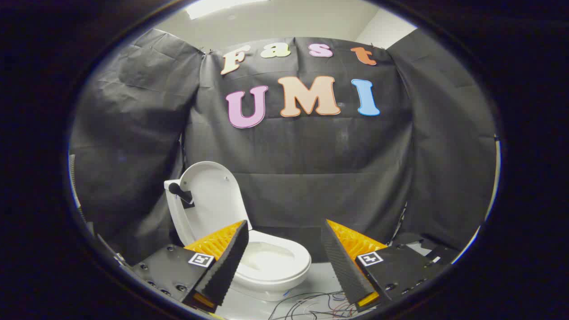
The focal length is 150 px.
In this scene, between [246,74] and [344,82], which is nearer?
[344,82]

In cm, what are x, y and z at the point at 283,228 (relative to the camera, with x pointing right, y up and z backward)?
(-0.9, -49.3, -83.3)

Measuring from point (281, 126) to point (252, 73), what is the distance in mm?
493

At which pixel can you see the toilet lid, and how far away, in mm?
(213, 198), 579 mm

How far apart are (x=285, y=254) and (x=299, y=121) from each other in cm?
76.3

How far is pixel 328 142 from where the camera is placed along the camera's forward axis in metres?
0.789

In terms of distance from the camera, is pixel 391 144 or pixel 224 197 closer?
pixel 224 197

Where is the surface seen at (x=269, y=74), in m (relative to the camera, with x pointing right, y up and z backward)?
(-0.100, 0.631, -0.796)

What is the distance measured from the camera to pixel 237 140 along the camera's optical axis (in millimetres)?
882

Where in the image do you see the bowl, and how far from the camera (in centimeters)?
(273, 263), 46.1 centimeters

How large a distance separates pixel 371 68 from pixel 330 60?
316mm

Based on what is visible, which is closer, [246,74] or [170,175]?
[170,175]

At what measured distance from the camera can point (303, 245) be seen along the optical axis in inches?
31.85

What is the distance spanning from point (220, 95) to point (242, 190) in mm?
786

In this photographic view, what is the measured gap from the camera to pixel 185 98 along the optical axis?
0.794 meters

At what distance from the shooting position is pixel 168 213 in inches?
22.37

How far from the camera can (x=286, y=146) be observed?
0.831 meters

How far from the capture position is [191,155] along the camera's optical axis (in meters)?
0.893

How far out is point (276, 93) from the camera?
0.801m
